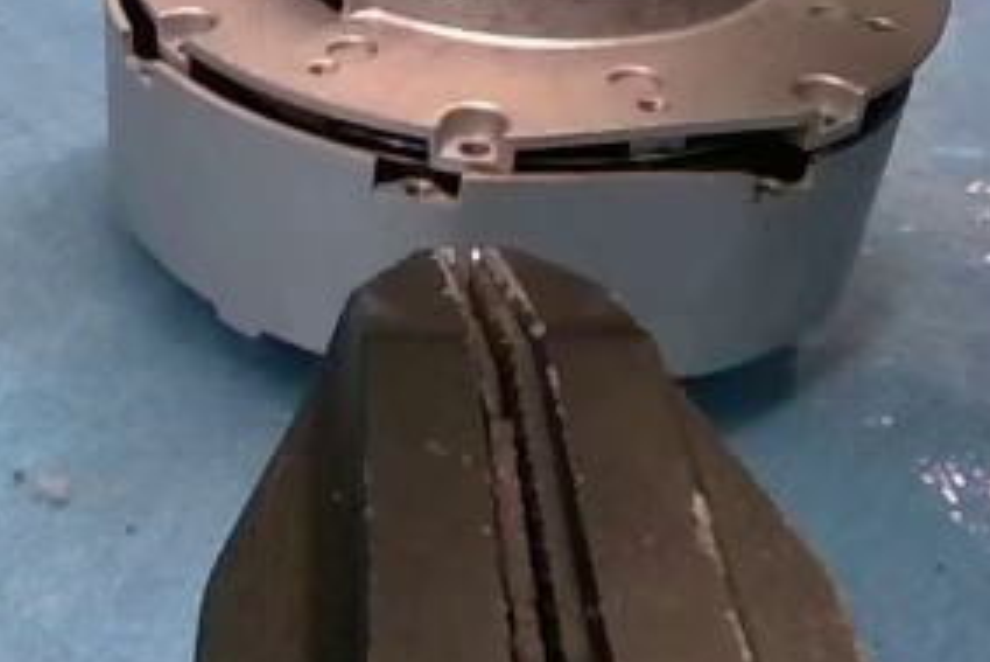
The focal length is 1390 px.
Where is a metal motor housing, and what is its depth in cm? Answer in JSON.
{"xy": [474, 180], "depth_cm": 12.4}
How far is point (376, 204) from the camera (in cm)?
12.8
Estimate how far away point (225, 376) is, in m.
0.150
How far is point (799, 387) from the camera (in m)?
0.155
